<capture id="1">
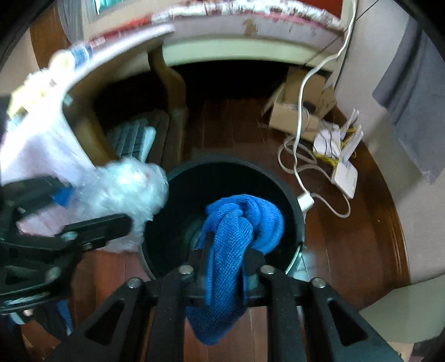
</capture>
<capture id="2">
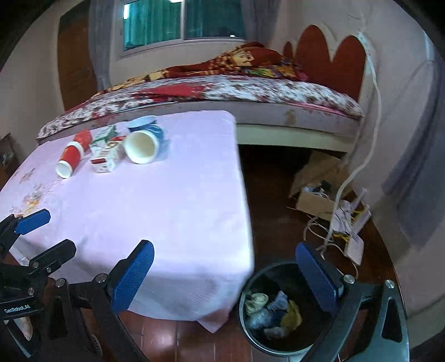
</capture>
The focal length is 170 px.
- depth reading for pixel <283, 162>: 1.101 metres
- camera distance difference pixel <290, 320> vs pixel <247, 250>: 0.206 metres
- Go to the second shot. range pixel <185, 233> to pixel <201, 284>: 0.065 metres
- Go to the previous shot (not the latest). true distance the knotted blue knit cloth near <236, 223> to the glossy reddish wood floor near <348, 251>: 0.521 metres
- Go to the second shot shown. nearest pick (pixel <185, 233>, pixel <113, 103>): pixel <185, 233>
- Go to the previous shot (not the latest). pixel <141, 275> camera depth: 0.406 metres
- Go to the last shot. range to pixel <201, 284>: 0.183 metres
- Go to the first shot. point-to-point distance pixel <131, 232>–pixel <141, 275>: 0.399 metres
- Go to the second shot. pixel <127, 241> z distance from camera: 0.187 metres
